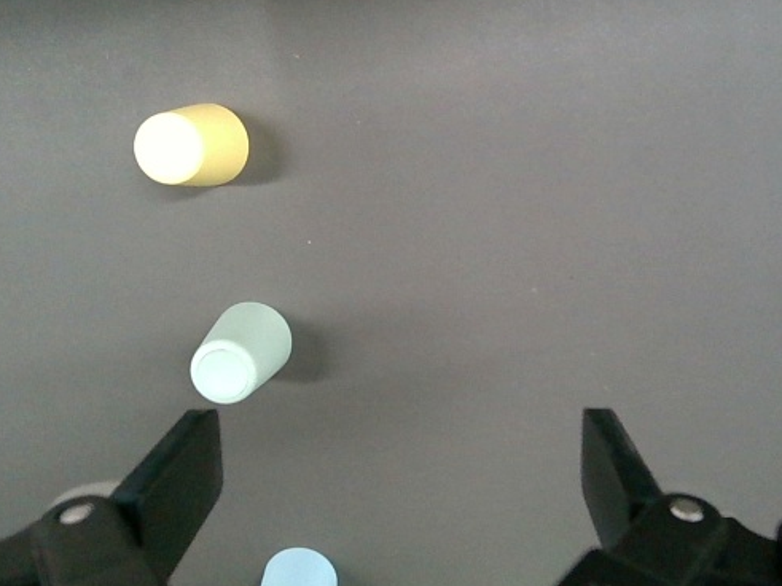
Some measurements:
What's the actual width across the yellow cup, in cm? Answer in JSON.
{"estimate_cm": 6.8}
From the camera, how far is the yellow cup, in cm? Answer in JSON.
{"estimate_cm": 48.2}
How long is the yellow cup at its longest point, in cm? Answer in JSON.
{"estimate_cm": 9.9}
